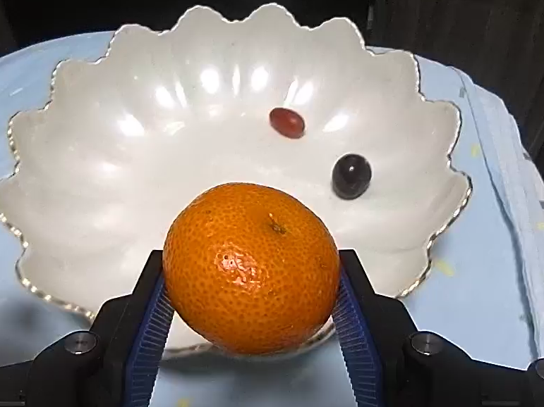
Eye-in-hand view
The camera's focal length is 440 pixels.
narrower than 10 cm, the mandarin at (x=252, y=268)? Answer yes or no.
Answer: yes
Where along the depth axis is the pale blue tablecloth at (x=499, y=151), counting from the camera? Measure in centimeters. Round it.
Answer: 30 cm
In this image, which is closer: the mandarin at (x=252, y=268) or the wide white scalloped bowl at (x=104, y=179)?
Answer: the mandarin
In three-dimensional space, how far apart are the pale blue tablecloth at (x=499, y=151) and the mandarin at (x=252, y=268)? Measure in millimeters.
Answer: 288 mm
